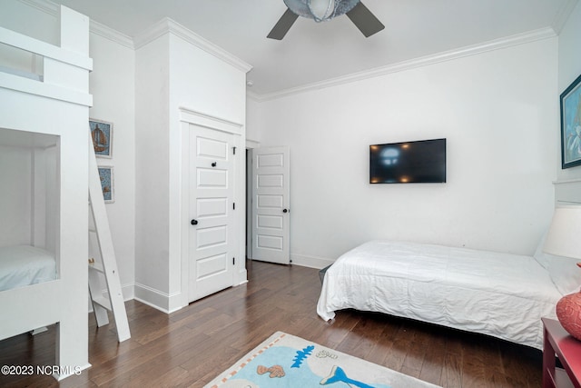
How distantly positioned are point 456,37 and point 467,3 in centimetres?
63

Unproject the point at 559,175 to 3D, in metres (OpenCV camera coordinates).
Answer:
(2.90, -0.20, 2.85)

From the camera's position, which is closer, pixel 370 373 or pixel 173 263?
pixel 370 373

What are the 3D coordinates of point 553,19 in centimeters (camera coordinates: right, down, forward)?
(273, -181, 274)

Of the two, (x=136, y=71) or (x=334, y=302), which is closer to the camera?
(x=334, y=302)

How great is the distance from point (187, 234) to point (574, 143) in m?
3.99

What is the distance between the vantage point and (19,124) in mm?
1673

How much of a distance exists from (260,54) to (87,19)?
1.96 metres

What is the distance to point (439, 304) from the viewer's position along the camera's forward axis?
226 cm

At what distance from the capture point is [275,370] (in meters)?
1.88

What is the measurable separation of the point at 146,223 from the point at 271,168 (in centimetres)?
229

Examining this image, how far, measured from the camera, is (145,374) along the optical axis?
6.06ft

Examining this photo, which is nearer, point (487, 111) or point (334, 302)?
point (334, 302)

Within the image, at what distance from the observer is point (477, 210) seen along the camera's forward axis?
332cm

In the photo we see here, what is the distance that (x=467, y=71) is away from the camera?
3.36m

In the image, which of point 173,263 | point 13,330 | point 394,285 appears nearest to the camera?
point 13,330

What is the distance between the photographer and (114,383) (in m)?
1.76

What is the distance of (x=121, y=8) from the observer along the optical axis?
8.60ft

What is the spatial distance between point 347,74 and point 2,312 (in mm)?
4437

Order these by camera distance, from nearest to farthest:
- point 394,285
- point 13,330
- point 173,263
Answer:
point 13,330 → point 394,285 → point 173,263

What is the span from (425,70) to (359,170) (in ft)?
5.28

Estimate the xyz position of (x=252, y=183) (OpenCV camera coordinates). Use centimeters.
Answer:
(-72, -21, 502)

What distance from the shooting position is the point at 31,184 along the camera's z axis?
250 centimetres
